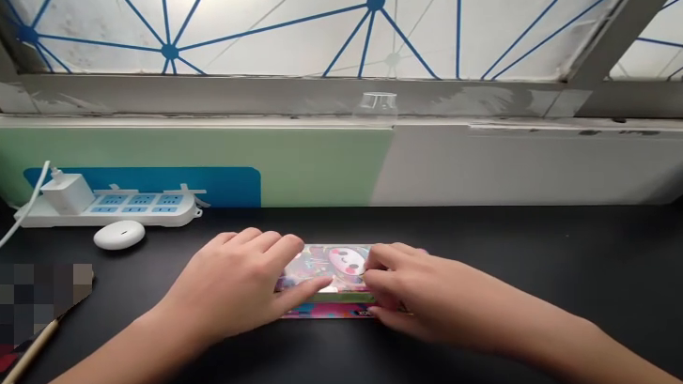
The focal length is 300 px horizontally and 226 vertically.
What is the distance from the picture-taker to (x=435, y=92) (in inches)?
19.45

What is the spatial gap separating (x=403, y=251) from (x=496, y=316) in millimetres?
88

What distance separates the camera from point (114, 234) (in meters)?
0.315

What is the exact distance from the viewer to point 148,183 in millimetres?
407

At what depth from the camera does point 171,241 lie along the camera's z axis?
14.37 inches

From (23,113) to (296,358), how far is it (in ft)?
1.815

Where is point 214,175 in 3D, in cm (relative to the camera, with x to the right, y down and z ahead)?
(-19.5, -3.5, 42.8)

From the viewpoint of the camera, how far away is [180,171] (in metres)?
0.411

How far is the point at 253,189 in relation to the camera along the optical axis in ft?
1.494

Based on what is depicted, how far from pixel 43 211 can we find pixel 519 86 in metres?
0.726

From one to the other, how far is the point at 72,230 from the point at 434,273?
455 mm

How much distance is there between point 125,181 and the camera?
396mm

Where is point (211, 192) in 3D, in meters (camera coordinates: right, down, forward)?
(-0.207, 0.000, 0.443)

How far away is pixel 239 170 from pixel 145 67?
0.732ft

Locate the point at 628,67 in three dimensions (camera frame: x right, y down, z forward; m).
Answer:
(0.454, -0.269, 0.613)

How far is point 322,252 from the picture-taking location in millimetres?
338

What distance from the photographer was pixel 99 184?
385mm
